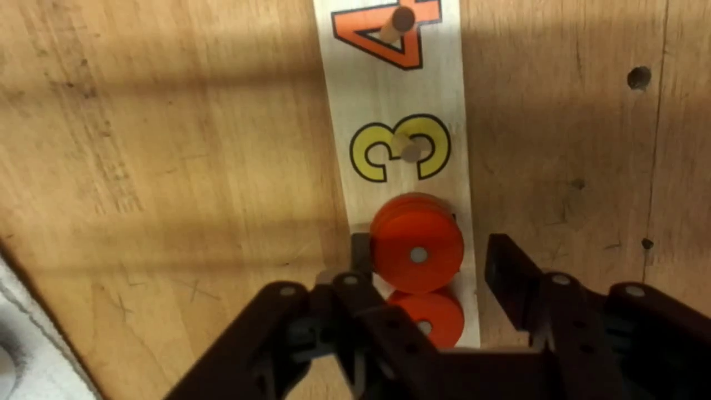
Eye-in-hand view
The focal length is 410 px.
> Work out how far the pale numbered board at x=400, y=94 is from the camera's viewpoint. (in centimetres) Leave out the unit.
17.1
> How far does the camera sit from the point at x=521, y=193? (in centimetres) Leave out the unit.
18.6
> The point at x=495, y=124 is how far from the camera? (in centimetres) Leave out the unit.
17.6
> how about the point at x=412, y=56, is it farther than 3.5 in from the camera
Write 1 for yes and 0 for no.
1
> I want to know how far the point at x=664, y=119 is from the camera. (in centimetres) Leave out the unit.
17.6
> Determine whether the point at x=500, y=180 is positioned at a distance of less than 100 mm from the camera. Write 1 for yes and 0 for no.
0
